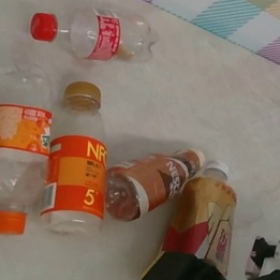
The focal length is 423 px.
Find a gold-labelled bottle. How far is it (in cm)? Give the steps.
Pixel: (204, 216)
Opposite edges: (176, 203), (232, 223)
Span in pixels = sqrt((232 - 176)^2 + (223 - 203)^2) = 59 px
Physical span ≈ 6.7 cm
Depth = focal length * physical span / span in pixels = 423 * 6.7 / 59 = 48.0 cm
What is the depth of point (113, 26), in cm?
48.9
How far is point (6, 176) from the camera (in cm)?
36.3
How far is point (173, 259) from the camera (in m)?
0.401
